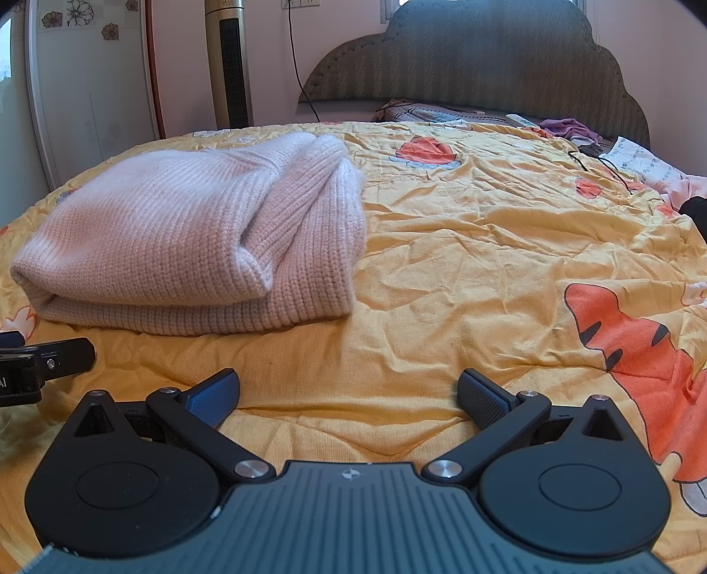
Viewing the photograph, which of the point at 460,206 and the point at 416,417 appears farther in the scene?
the point at 460,206

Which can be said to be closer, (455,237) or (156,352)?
(156,352)

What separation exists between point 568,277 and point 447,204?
135 mm

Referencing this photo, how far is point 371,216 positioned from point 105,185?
0.21 metres

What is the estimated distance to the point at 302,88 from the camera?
4.070ft

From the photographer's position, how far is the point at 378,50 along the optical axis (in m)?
1.13

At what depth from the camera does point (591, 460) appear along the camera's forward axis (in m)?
0.05

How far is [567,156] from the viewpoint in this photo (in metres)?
0.52

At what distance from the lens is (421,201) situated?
29.5cm

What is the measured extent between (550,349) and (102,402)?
0.19 metres

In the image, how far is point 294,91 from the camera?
125.3 cm

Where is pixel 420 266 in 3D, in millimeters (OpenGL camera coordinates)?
(46, 19, -209)

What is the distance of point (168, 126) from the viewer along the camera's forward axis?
1322 millimetres

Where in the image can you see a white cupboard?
(89,88)

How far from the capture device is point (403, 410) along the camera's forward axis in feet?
0.43

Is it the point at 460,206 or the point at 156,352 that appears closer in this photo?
the point at 156,352

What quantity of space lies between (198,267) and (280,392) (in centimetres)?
6.5

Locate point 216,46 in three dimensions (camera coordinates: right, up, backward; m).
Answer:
(-0.419, 0.796, -0.767)

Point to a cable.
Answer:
(616,173)

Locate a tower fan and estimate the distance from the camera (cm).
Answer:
[228,62], 80.8 cm
